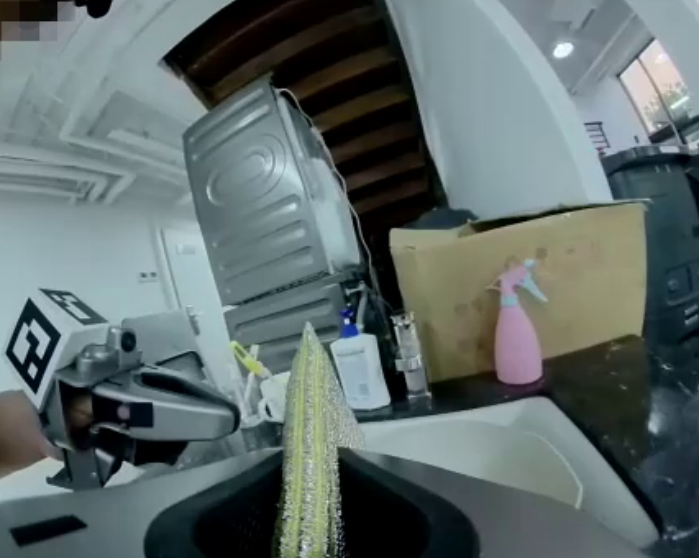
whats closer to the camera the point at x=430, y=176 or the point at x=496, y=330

The point at x=496, y=330.

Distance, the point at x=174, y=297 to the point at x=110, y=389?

2.608 meters.

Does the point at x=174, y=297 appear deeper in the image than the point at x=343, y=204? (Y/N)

Y.

